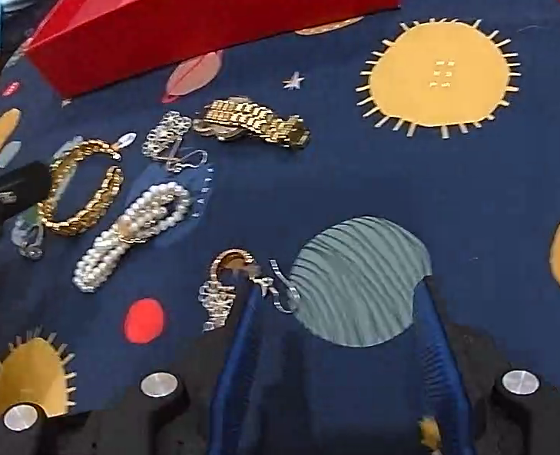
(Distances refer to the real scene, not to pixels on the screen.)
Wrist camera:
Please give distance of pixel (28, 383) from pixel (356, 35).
23 cm
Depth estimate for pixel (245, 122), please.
20 cm
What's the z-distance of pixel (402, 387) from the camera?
13 cm
